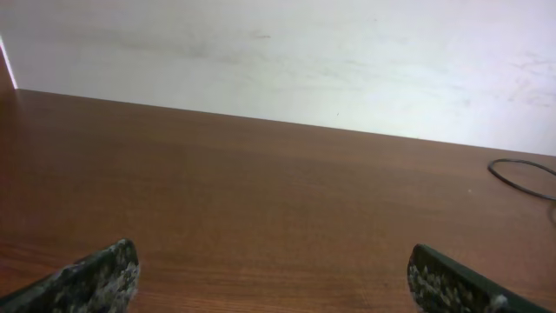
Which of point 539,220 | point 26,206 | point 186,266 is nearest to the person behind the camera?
point 186,266

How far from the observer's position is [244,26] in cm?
53.6

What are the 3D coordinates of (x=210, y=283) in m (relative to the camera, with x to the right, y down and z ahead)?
(-0.066, 0.122, 0.271)

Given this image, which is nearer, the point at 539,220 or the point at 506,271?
the point at 506,271

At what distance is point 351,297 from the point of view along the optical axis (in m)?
0.276

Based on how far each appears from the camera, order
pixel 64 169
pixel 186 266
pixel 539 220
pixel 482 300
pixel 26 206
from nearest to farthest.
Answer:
pixel 482 300
pixel 186 266
pixel 26 206
pixel 64 169
pixel 539 220

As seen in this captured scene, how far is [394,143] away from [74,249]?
574mm

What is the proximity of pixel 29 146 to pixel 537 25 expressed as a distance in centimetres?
90.1

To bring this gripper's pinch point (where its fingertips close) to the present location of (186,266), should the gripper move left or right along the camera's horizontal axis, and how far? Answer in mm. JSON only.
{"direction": "left", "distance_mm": 92}

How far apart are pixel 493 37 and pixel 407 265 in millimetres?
491

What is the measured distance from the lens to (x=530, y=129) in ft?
2.062

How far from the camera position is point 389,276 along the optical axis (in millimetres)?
305

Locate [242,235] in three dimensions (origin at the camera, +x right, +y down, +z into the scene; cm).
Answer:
(-4.2, 9.1, 32.9)

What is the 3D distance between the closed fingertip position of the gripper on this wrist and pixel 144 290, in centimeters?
22.0

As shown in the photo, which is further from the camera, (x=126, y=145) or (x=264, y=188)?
(x=126, y=145)

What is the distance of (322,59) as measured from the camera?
0.565m

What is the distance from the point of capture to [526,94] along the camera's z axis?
58.9 centimetres

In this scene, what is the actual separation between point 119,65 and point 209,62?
189mm

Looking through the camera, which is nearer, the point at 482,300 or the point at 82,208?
the point at 482,300

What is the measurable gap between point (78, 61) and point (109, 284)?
2.164ft

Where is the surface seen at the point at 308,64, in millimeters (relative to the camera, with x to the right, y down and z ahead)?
(61, -187, 571)

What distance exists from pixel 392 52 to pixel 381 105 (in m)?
0.110

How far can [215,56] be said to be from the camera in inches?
22.26

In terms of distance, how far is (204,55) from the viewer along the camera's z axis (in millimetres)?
565

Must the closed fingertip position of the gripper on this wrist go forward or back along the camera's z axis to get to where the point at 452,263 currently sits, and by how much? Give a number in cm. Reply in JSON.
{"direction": "back", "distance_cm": 1.7}

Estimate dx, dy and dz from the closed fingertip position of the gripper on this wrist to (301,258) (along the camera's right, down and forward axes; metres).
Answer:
(0.026, 0.078, 0.215)

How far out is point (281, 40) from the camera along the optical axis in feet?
1.799
